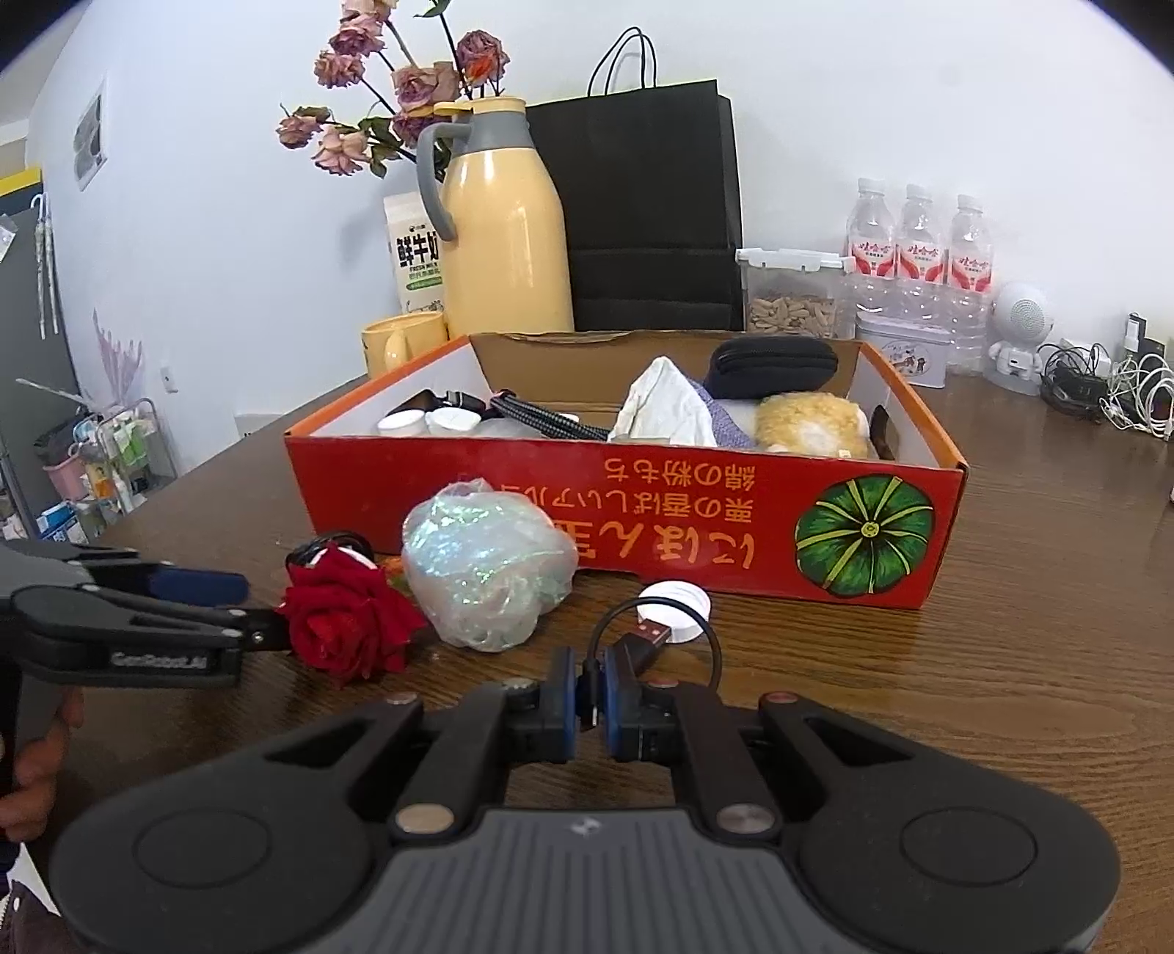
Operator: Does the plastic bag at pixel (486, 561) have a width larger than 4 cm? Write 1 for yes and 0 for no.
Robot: 1
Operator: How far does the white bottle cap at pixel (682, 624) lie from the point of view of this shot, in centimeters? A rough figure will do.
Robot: ~21 cm
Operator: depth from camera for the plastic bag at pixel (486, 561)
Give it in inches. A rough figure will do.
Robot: ~8 in
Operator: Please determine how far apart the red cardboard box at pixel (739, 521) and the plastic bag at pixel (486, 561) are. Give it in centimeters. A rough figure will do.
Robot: ~10 cm
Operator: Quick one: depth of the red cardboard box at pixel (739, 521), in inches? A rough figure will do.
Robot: ~8 in
